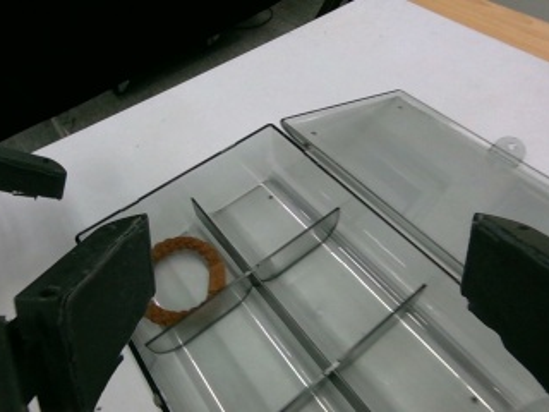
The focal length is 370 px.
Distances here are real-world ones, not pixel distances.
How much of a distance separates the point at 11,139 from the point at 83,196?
46.06 inches

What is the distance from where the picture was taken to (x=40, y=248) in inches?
9.17

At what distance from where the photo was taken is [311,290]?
0.200m

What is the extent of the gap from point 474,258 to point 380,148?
17.3cm

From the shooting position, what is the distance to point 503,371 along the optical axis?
16.6cm

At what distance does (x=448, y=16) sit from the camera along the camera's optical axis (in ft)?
1.273

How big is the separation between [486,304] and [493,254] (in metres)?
0.013

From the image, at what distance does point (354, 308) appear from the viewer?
0.193m

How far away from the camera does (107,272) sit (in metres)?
0.072

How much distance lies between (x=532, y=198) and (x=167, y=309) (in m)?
0.221

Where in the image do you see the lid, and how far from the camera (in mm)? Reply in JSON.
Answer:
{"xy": [445, 172], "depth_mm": 238}

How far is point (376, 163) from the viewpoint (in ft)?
0.803

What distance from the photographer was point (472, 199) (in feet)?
0.731

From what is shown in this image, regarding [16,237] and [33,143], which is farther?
[33,143]

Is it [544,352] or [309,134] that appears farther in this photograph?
[309,134]

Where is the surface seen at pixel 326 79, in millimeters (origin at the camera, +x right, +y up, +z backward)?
(44, 105, -310)

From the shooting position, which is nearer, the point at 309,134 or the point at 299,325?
the point at 299,325

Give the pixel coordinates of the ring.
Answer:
(184, 251)

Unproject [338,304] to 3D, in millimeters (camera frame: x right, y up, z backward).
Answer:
(34, -52, -195)
